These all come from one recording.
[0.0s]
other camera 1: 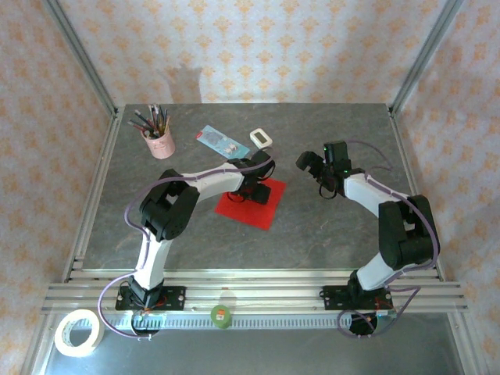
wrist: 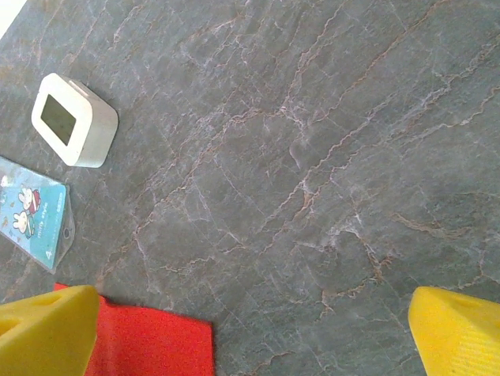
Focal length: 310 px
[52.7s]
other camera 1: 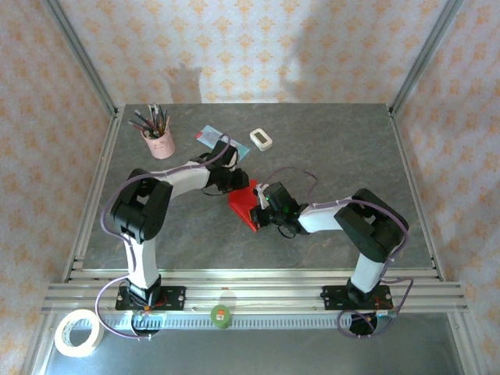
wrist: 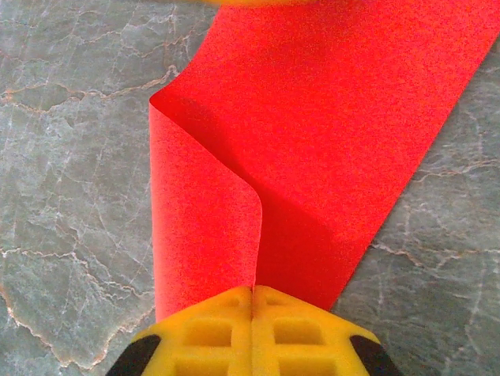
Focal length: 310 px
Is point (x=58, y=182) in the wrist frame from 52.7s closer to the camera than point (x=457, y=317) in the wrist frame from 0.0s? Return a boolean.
false
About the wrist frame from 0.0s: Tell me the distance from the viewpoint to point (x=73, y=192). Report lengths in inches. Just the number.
11.2
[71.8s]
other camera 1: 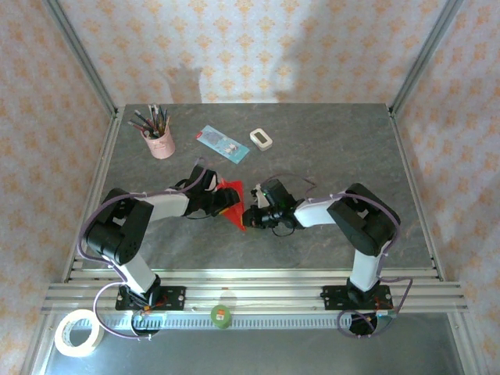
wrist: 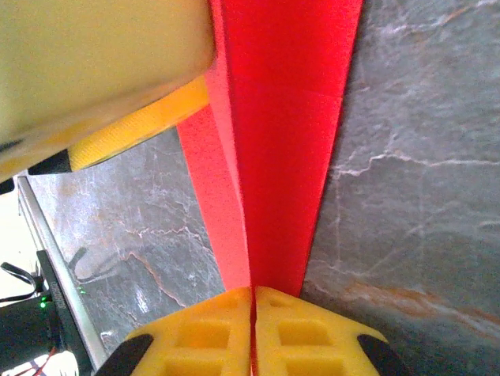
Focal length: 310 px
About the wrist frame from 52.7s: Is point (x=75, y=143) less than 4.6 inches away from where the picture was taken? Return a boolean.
false
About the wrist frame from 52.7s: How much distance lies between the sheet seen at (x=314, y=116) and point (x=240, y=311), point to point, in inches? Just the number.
2.4
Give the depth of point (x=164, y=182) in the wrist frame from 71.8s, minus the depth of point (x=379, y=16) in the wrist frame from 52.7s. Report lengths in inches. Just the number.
1.8
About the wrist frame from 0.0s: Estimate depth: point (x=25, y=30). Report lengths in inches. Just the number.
14.1
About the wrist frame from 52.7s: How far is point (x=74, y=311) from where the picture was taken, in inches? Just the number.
5.0
